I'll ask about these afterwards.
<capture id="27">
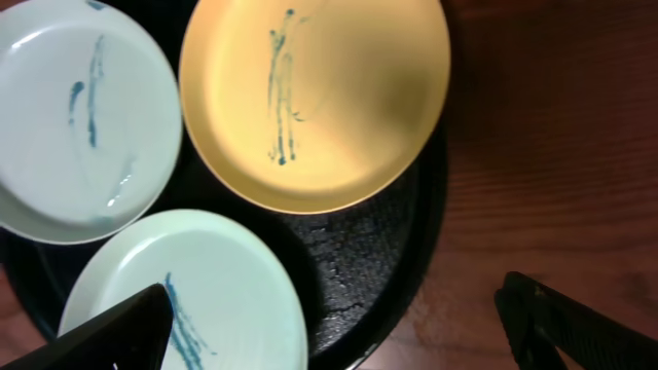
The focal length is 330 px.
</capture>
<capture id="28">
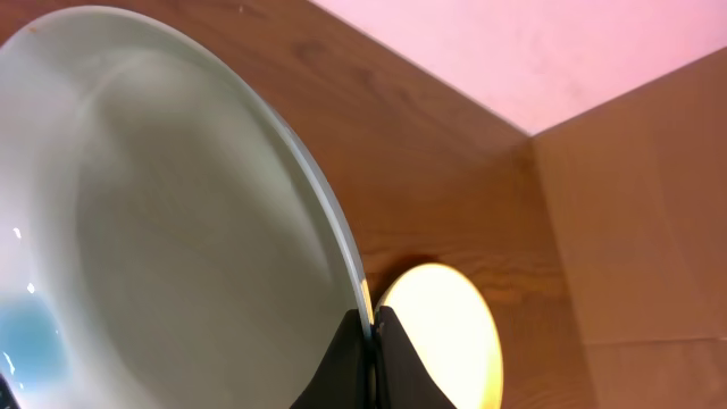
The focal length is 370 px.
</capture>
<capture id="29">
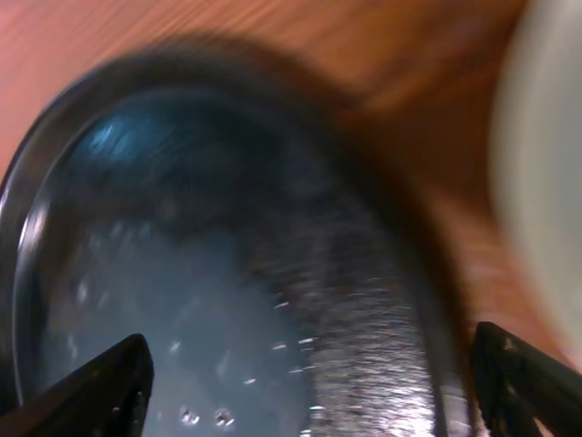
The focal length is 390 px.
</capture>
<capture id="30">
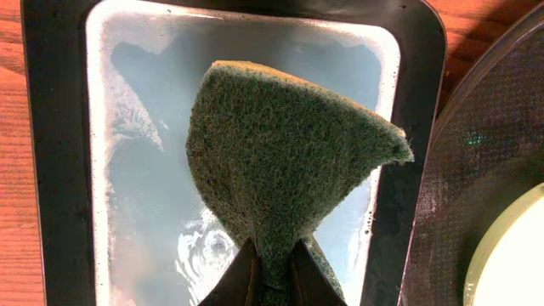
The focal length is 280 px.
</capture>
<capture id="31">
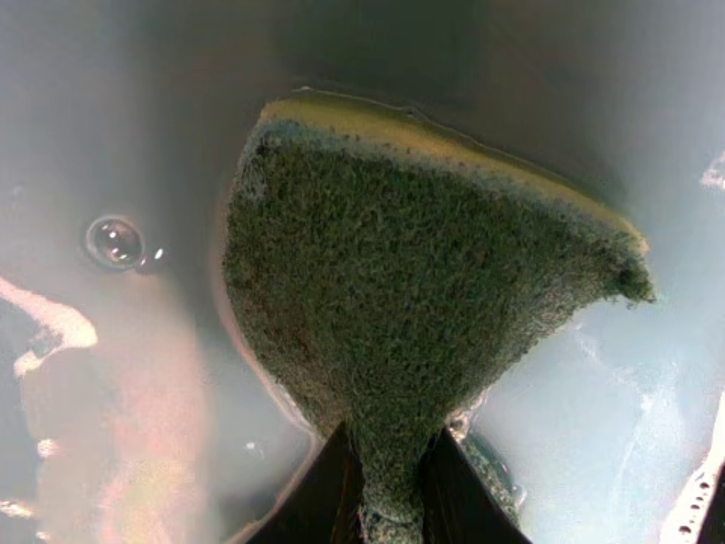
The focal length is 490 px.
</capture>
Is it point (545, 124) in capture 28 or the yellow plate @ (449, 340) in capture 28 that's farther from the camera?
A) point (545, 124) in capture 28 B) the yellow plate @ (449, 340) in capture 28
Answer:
A
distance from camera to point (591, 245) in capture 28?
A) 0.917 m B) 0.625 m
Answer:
B
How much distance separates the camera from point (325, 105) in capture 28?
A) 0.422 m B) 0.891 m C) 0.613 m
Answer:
A
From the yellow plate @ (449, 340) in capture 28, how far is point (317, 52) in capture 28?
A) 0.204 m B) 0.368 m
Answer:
B
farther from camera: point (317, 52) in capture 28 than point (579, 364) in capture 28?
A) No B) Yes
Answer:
A
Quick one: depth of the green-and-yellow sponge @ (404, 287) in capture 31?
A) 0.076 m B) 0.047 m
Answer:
A
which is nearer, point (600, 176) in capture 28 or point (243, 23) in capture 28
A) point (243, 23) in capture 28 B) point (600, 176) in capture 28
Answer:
A
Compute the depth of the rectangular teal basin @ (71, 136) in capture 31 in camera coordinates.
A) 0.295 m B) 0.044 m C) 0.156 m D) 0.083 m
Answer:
D
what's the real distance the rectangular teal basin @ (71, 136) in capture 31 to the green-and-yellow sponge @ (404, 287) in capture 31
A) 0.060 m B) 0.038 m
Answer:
A
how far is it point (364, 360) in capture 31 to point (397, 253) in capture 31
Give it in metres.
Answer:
0.018 m
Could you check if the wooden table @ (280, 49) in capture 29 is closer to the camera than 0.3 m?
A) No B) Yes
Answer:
B
